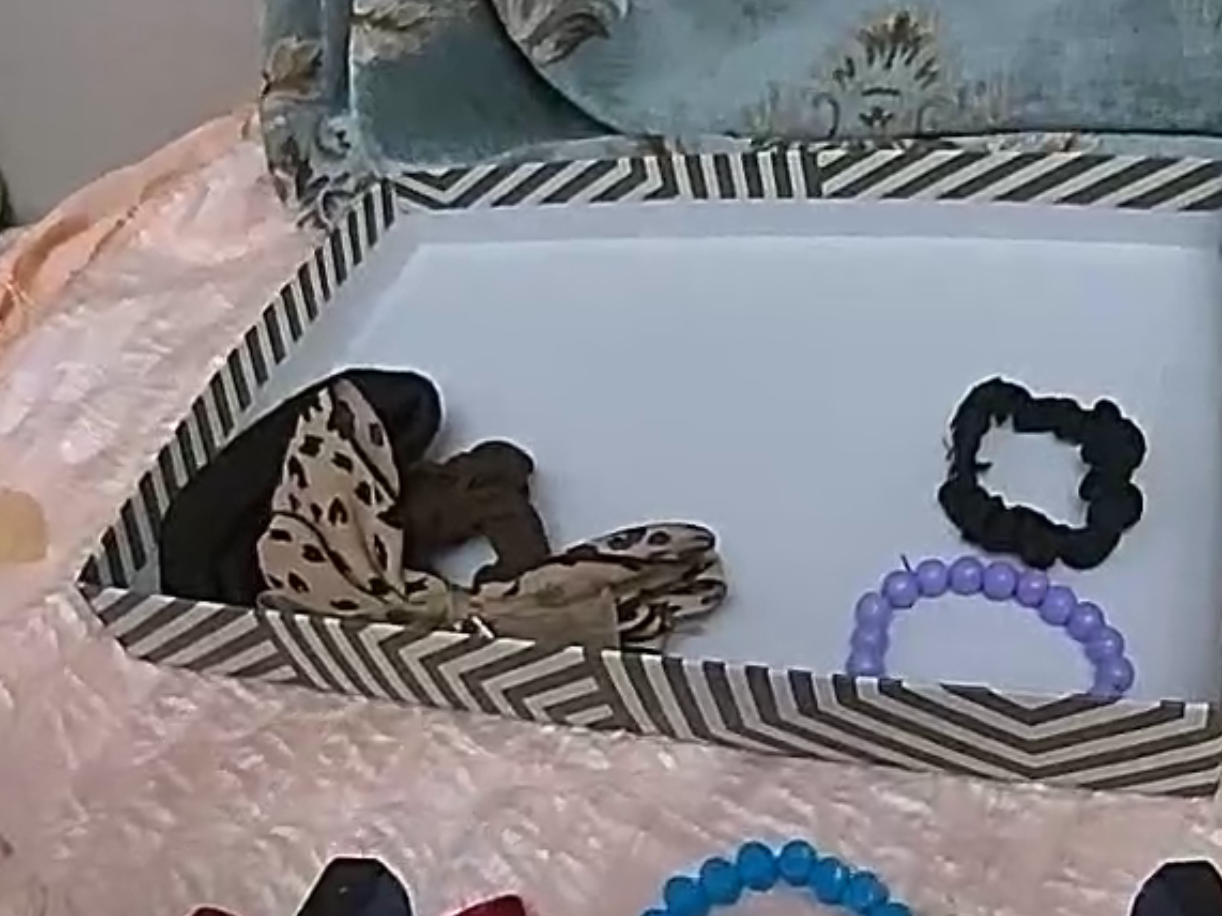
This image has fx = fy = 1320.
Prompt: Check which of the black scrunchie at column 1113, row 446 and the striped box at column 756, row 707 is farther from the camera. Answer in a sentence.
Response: In terms of distance to the camera, between the black scrunchie at column 1113, row 446 and the striped box at column 756, row 707 the larger belongs to the black scrunchie.

